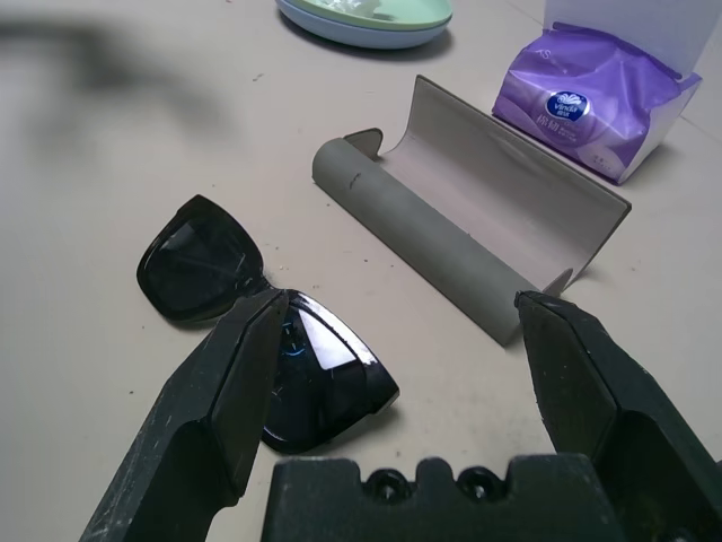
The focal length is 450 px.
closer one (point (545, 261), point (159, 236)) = point (159, 236)
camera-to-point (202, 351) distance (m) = 0.09
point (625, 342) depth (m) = 0.22
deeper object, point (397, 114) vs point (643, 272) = point (397, 114)
